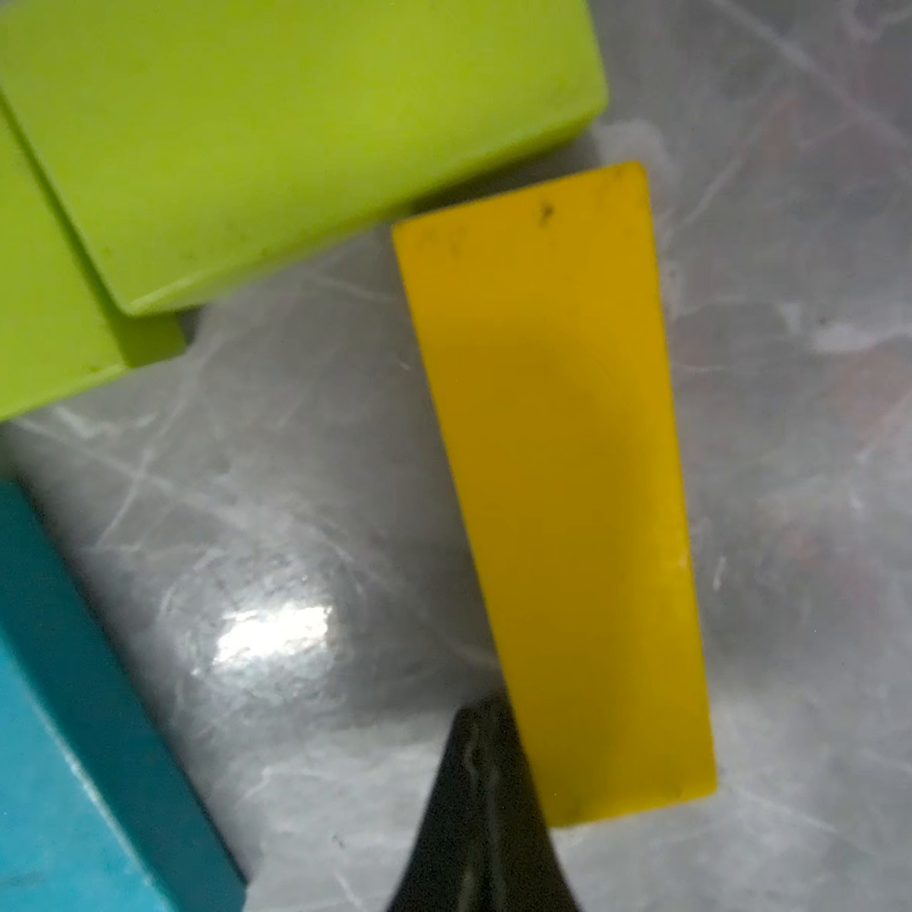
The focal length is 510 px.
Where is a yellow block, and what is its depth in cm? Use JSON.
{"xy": [529, 270], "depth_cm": 5.8}
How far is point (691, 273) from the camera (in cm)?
7.4
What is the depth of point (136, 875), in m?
0.084
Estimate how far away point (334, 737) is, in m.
0.095
